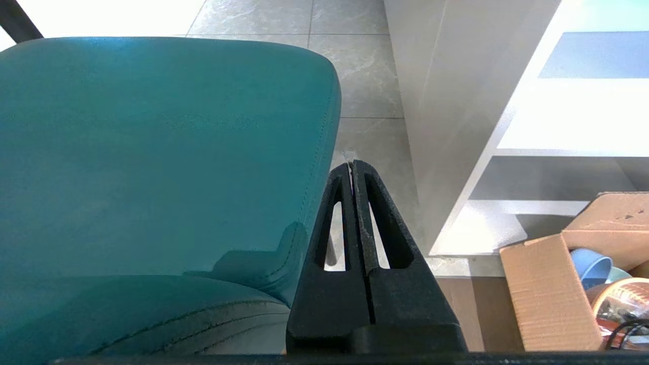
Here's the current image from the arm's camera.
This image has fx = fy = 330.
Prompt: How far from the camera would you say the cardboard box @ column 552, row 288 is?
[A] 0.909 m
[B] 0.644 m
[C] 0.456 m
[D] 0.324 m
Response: [B] 0.644 m

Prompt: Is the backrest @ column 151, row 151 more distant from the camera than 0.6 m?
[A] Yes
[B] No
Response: [B] No

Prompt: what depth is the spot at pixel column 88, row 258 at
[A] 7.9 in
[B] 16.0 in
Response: [A] 7.9 in

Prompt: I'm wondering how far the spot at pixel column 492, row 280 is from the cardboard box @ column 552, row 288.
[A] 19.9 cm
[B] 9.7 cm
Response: [A] 19.9 cm

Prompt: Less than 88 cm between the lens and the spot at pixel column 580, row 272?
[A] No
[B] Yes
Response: [B] Yes

